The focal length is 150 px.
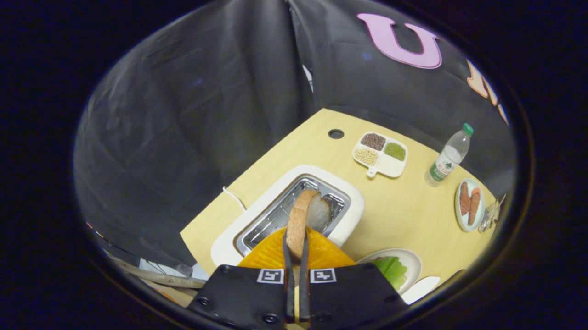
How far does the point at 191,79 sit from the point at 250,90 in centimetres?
26.1

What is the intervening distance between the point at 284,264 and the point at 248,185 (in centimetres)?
37.7

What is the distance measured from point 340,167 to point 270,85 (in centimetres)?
49.5

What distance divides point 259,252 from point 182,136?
589mm

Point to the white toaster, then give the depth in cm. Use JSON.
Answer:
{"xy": [353, 211], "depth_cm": 15.9}

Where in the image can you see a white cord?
(234, 196)

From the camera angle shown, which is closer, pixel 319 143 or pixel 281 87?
pixel 319 143

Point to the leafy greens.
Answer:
[390,270]

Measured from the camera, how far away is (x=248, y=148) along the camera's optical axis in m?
0.694

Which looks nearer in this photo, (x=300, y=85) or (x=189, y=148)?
(x=189, y=148)

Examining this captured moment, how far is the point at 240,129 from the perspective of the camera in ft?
1.991

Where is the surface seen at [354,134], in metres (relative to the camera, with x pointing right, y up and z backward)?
(0.196, 0.142, -0.480)

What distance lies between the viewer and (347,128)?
0.512m

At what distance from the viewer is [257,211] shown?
7.23 inches

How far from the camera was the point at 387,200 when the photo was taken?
321 millimetres

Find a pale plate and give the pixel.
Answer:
[460,218]

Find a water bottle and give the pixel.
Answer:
(448, 160)

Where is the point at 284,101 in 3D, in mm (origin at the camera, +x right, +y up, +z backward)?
(-64, 366, -626)

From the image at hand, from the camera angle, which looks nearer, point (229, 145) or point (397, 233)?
point (397, 233)

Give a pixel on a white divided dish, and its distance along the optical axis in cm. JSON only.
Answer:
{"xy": [389, 168], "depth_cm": 35.5}

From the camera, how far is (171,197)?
1.676 ft

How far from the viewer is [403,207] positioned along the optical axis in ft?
0.975

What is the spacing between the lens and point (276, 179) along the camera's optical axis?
42.1 centimetres
